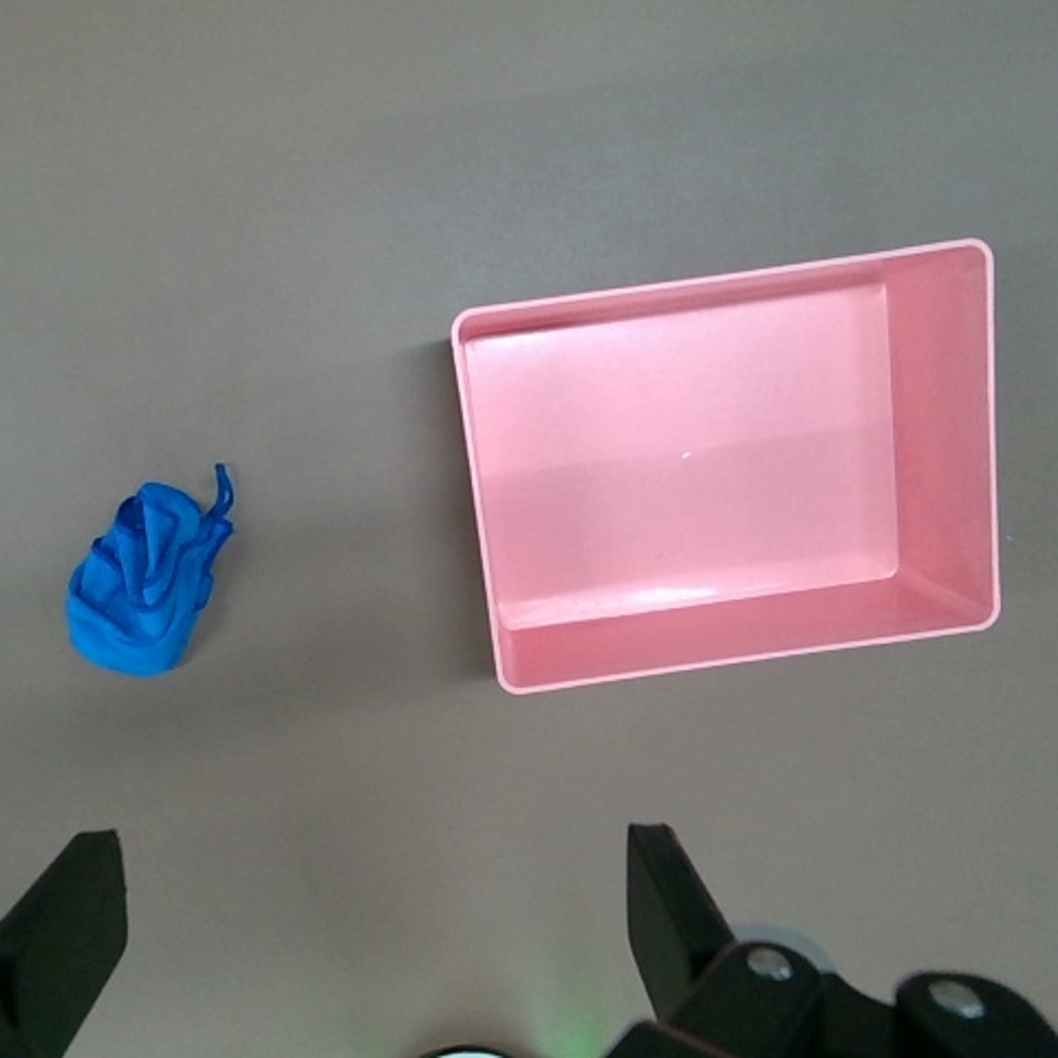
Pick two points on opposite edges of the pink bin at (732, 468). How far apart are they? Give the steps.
Real span ≈ 32.8 cm
Opposite edges: (476, 504), (993, 432)
Apparent span = √((993 - 476)² + (504 - 432)²) = 522 px
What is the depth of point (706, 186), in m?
0.57
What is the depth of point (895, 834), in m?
0.67
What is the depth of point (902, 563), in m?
0.62
